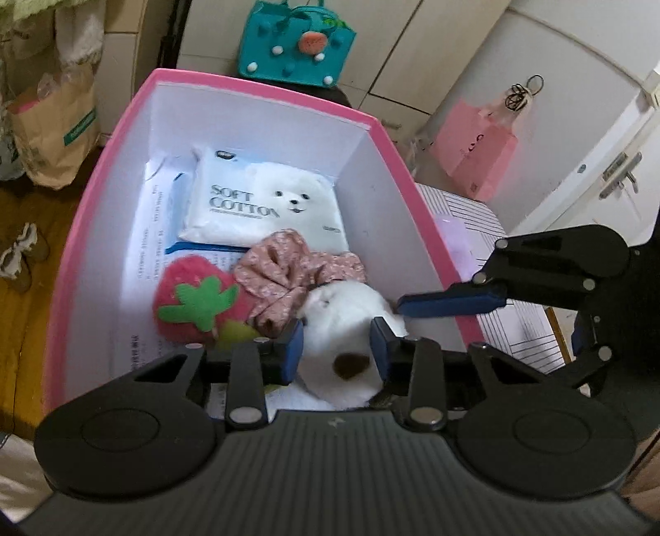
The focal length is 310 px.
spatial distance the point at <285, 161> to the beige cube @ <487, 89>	not in frame
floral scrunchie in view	yes
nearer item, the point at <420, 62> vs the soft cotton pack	the soft cotton pack
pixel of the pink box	<263, 89>
